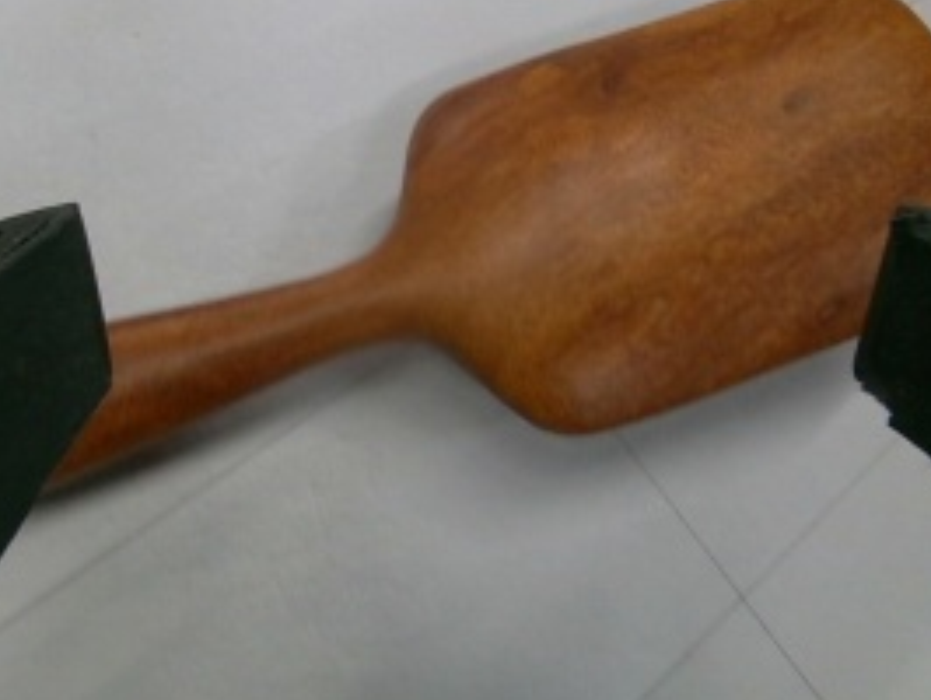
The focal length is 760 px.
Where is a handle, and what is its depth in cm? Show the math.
Position in the image: (201, 355)
Opposite edges: (185, 310), (226, 403)
Span in the image = sqrt((226 - 185)**2 + (403 - 310)**2) = 102 px
Physical span ~ 2.0 cm
Distance = focal length * physical span / span in the image = 760 * 2.0 / 102 = 14.9 cm
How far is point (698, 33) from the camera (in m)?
0.168
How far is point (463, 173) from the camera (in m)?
0.155
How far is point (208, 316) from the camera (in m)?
0.151
